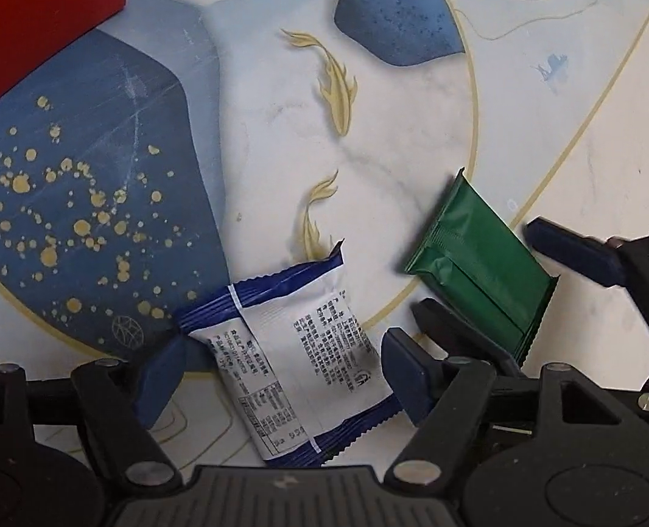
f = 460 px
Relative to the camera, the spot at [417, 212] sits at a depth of 198mm.
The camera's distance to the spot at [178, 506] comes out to 55mm.
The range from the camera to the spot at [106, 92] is 148mm.
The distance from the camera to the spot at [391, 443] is 199mm.
